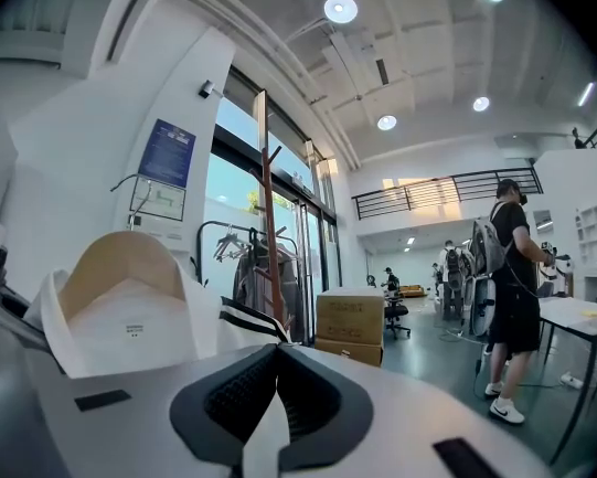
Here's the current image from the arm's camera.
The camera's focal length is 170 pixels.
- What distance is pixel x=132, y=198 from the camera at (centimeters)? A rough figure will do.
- Around 59 cm.
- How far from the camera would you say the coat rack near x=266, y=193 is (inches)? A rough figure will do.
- Around 26 in.
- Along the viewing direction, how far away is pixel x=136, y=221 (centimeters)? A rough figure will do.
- Around 59 cm.
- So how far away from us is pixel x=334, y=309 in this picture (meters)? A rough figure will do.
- Around 0.84 m.
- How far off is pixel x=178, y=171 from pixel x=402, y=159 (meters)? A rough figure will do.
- Around 6.01 m.
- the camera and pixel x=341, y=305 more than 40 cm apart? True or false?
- True.
